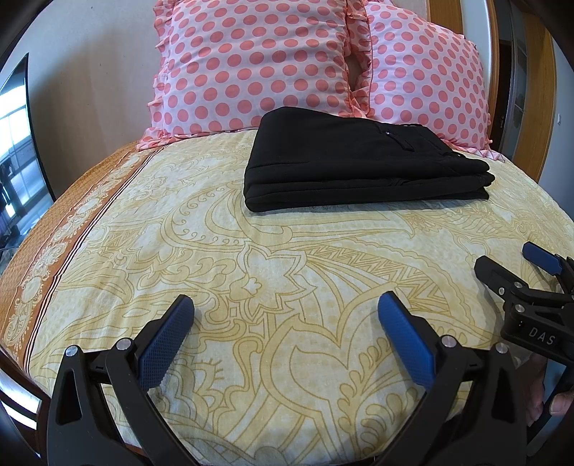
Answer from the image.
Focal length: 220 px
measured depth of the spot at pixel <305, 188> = 7 inches.
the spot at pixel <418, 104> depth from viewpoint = 14 inches.
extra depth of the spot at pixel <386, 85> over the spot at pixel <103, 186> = 5 inches.
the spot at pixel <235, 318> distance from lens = 4 inches.
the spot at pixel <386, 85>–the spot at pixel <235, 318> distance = 21 inches.
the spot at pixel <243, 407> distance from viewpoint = 3 inches.
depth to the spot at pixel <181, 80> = 13 inches.
